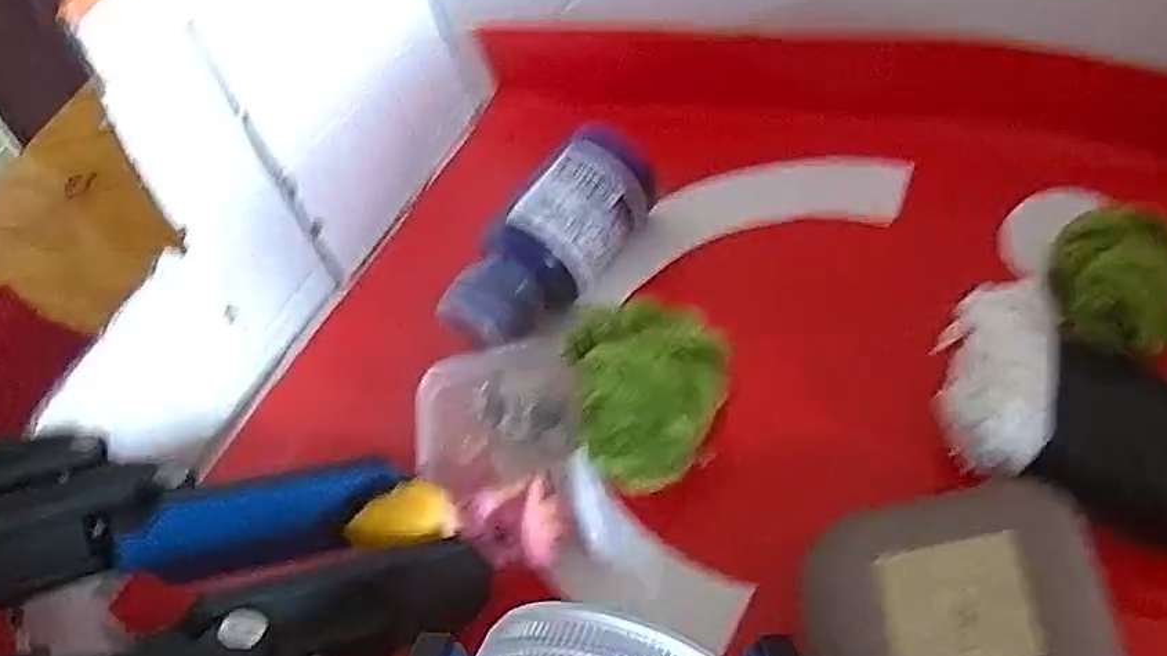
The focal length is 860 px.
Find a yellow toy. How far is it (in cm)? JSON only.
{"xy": [406, 511], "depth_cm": 14.5}
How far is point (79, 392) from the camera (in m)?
0.173
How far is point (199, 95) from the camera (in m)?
0.180
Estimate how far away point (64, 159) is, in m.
0.408
